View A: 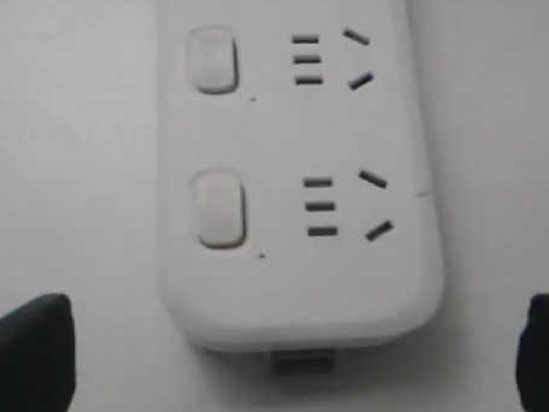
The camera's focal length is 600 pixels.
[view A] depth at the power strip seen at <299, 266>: 14.3 cm
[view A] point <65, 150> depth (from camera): 18.4 cm
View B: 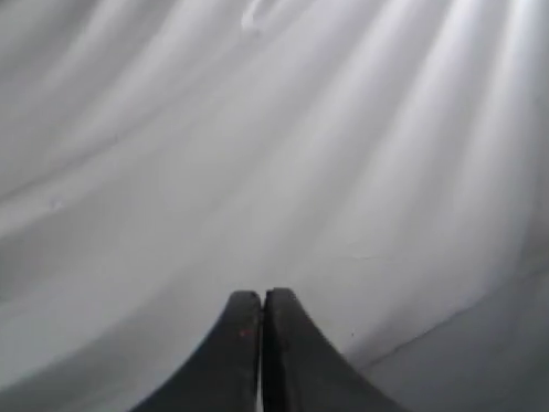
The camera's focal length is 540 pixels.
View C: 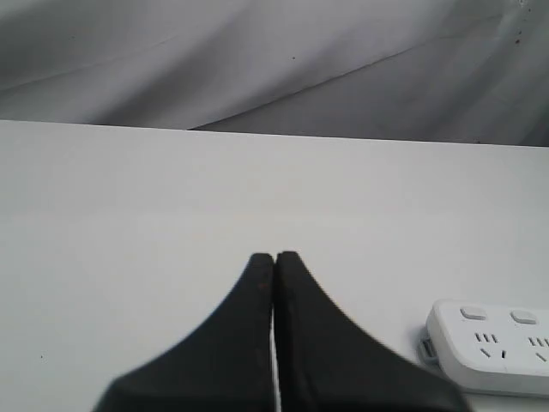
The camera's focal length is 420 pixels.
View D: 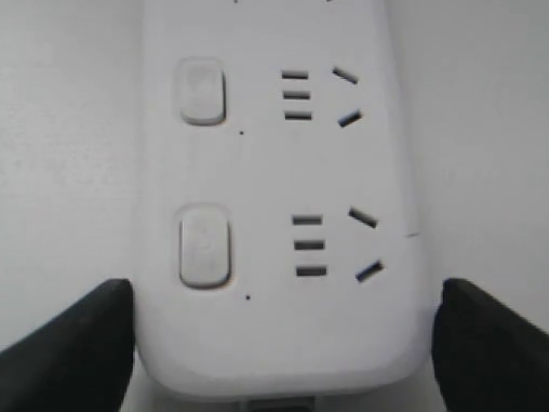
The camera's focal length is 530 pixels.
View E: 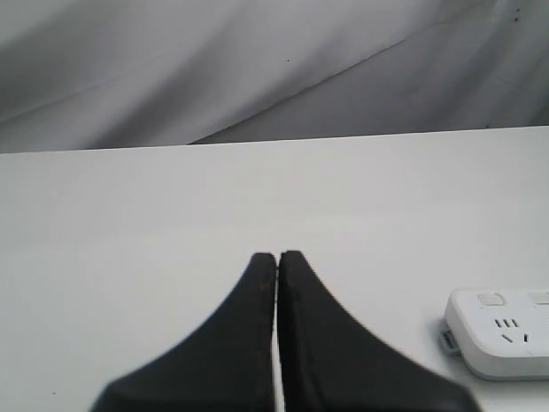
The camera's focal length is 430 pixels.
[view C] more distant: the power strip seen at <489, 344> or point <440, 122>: point <440, 122>
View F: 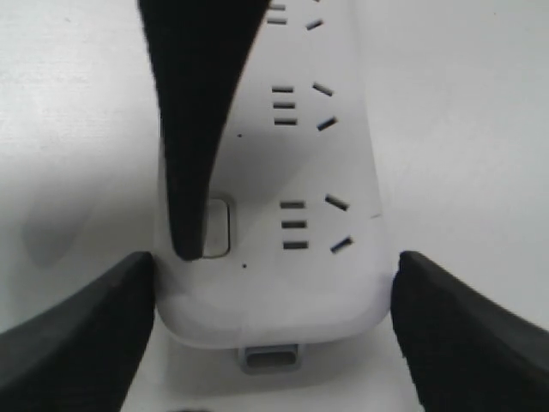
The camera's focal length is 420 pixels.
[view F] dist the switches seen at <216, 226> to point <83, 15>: 11.9 cm
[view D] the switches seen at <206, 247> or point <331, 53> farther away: point <331, 53>
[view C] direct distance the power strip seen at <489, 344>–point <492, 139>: 100.1 cm
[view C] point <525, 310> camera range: 34.3 cm
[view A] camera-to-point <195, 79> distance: 16.0 cm
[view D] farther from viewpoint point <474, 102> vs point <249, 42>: point <474, 102>
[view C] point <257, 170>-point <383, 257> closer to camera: point <383, 257>
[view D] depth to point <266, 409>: 13.6 cm
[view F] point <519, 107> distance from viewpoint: 19.1 cm
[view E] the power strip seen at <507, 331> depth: 31.2 cm
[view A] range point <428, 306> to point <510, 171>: 6.4 cm
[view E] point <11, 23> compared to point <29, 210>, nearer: point <29, 210>
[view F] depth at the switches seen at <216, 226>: 12.4 cm
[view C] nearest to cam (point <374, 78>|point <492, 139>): point <374, 78>
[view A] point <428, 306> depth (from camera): 14.1 cm
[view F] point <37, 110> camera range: 16.2 cm
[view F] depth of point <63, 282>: 14.1 cm
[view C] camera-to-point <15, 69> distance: 78.0 cm
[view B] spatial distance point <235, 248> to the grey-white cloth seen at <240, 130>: 20.2 cm
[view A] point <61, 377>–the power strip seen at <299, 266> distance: 5.7 cm
